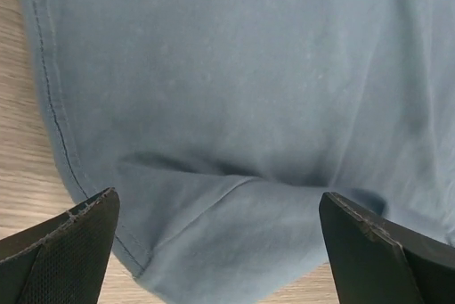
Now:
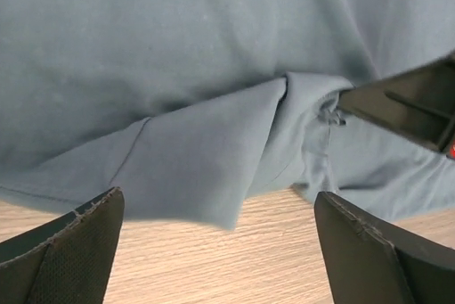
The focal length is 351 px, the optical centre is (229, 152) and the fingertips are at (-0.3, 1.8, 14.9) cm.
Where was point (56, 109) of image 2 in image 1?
[155, 105]
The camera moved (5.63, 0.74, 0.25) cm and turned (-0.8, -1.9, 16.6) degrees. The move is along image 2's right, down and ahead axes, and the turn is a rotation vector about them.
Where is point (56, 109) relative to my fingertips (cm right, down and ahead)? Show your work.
In image 1: (155, 105)
Lens distortion: small
With the camera's turn undone = (155, 105) rotated by (0.8, 1.9, -16.6) degrees = (156, 122)
Disparity in x = 156 − 56 = 100 px
Pixels from centre = 156 − 229 = -73 px
Depth = (focal length × move right − pixels from centre × move ahead) ÷ disparity = (351 × 5.63 − (-73) × 0.25) ÷ 100 = (1976.13 − (-18.25)) ÷ 100 = 1994.38 ÷ 100 = 19.9 cm
Right of the camera ≈ -9.9 cm
Down from the camera ≈ -2.5 cm
Offset = (right, down, depth) − fingertips = (-9.9, -2.5, 19.9) − (-0.3, 1.8, 14.9) = (-9.6, -4.3, 5.0) cm
Between the fingers? no
